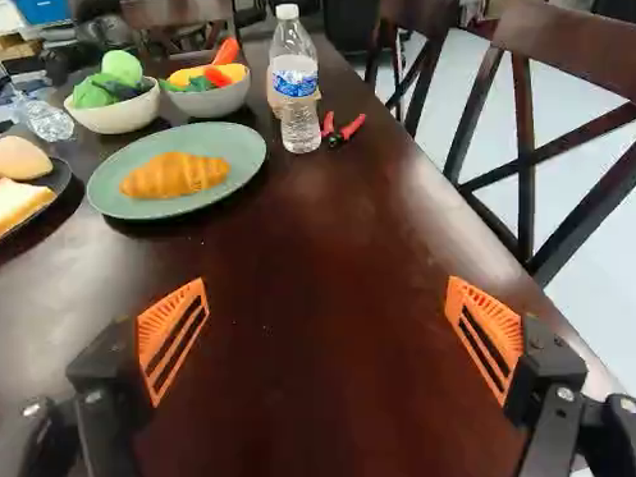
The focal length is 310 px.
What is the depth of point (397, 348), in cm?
24.7
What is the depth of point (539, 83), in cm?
234.3
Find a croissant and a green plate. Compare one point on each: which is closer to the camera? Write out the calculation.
Croissant: pixel (174, 177), depth ≈ 40.1 cm
Green plate: pixel (242, 150), depth ≈ 47.8 cm
Compare the depths: 40.1 < 47.8
Closer: croissant
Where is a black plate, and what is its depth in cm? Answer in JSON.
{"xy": [62, 179], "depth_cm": 45.4}
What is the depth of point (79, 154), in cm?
53.4
